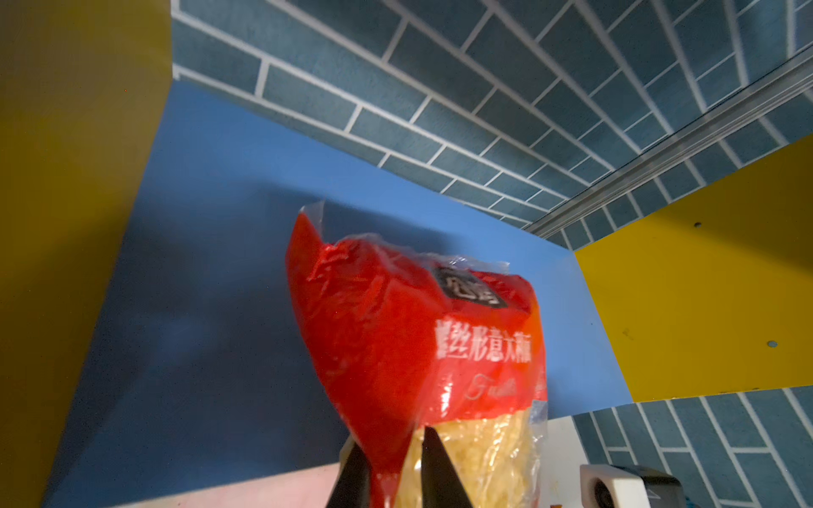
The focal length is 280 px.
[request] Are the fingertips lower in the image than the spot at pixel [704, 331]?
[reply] Yes.
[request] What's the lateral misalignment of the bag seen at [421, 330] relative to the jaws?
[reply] About 0.4 inches to the right.
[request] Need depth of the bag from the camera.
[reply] About 3.8 inches from the camera.
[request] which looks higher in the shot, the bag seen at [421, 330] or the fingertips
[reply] The bag seen at [421, 330] is higher in the shot.
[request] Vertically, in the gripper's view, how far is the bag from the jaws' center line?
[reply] Offset is 1.2 inches up.
